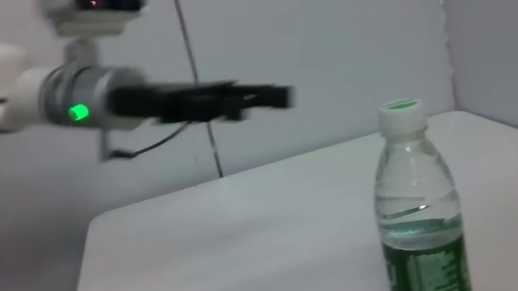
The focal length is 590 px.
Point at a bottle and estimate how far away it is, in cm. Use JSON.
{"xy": [418, 201], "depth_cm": 40.1}
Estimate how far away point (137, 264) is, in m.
0.664
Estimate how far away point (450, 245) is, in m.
0.404
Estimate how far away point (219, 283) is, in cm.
58.5
